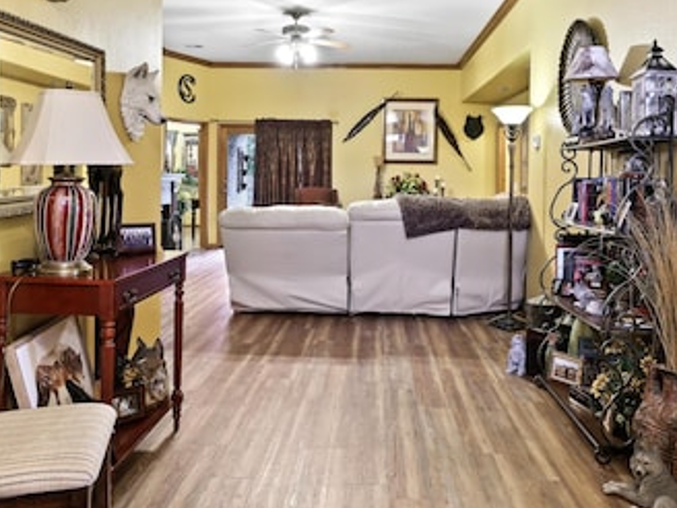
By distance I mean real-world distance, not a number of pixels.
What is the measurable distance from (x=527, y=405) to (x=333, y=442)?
1.07 metres

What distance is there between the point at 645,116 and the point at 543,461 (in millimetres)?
1469

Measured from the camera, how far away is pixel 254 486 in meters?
2.38

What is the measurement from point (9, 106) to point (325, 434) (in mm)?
1863

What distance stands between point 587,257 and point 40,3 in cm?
256

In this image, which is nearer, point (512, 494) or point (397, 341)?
point (512, 494)

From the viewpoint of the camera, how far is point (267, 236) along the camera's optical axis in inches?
189

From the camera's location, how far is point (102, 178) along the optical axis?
2.55 m

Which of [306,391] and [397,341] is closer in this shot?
[306,391]

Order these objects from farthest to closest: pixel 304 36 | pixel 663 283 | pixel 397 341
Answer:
1. pixel 304 36
2. pixel 397 341
3. pixel 663 283

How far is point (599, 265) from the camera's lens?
2.68 metres

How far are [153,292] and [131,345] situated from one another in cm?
79

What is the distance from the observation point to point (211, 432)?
9.37 feet

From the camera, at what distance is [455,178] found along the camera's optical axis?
27.8ft

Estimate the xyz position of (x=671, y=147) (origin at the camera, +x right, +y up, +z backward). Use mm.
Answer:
(1405, 448, -2349)

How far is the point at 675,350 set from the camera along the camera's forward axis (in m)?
2.07

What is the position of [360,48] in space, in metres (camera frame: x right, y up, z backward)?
(0.29, 2.62, -7.23)

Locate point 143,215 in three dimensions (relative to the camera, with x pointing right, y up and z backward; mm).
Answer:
(-1024, 218, -3210)

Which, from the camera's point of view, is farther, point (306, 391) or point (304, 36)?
point (304, 36)

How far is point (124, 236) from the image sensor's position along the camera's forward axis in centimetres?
263

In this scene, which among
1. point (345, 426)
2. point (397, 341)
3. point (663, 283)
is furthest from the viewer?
point (397, 341)

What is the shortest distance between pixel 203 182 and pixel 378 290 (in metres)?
4.67

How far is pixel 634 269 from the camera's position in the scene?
226 cm
